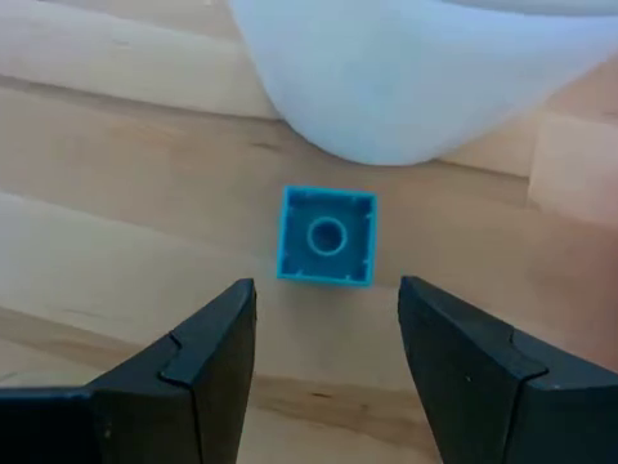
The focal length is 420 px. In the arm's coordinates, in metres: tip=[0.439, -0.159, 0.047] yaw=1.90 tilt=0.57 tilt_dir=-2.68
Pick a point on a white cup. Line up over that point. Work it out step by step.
White cup: pixel (451, 77)
Spot straight below the gripper: (335, 307)
Error right in the image ≈ 0.024 m
Error up in the image ≈ 0.045 m
Image right, in the arm's axes = (cos(yaw), sin(yaw)) = (cos(1.90), sin(1.90)) = (-0.323, 0.946)
Image up, in the arm's axes = (-sin(yaw), cos(yaw)) = (-0.946, -0.323)
Move = error right × image right + error up × image up = 0.024 × (-0.323, 0.946) + 0.045 × (-0.946, -0.323) = (-0.050, 0.008) m
Target = tip + move = (0.439, -0.159) + (-0.050, 0.008) = (0.389, -0.151) m
Length of the move = √((-0.050)² + 0.008²) = 0.051 m
Lined up before moving (within 0.02 m)? 0.051 ≥ 0.02, so no
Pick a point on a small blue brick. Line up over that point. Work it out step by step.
Small blue brick: pixel (325, 237)
Spot straight below the gripper: (335, 307)
Error right in the image ≈ -0.004 m
Error up in the image ≈ 0.023 m
Image right, in the arm's axes = (cos(yaw), sin(yaw)) = (cos(1.90), sin(1.90)) = (-0.323, 0.946)
Image up, in the arm's axes = (-sin(yaw), cos(yaw)) = (-0.946, -0.323)
Move = error right × image right + error up × image up = -0.004 × (-0.323, 0.946) + 0.023 × (-0.946, -0.323) = (-0.020, -0.011) m
Target = tip + move = (0.439, -0.159) + (-0.020, -0.011) = (0.419, -0.170) m
Length of the move = √((-0.020)² + (-0.011)²) = 0.023 m
Lined up before moving (within 0.02 m)? 0.023 ≥ 0.02, so no
